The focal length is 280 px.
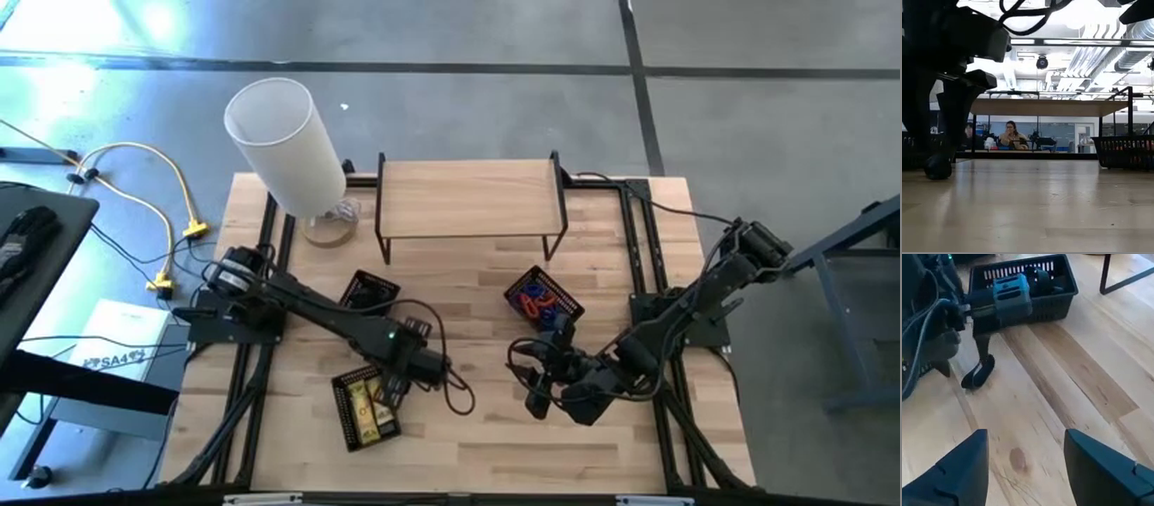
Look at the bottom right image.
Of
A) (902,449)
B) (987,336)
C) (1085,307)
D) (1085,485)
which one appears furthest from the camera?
(1085,307)

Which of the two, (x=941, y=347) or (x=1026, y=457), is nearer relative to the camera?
(x=941, y=347)

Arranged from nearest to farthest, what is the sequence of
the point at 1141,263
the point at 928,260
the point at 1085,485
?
the point at 1085,485
the point at 928,260
the point at 1141,263

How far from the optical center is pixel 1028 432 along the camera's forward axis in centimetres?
31.9

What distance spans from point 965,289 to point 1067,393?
0.298 m

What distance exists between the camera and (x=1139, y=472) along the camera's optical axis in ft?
0.233

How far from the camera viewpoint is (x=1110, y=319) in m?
0.430

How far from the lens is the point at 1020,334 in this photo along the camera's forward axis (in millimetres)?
427

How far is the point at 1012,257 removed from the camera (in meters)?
0.574

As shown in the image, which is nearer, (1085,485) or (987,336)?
(1085,485)

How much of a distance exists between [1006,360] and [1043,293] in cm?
12.3

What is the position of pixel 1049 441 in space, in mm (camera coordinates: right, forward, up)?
(23, 311, -68)

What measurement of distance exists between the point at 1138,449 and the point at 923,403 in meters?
0.264

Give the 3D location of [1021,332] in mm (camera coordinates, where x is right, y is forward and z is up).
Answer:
(-11, 428, 72)

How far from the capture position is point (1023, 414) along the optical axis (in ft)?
1.099

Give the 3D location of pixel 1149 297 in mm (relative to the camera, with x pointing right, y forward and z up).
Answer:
(189, 456, 130)

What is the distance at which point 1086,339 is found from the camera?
0.407 m

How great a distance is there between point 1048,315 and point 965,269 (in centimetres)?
24.2

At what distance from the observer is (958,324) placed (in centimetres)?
22.0

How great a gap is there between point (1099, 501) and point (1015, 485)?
221mm

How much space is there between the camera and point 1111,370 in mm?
367

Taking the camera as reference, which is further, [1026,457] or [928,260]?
[1026,457]

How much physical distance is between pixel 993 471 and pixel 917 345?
0.159m
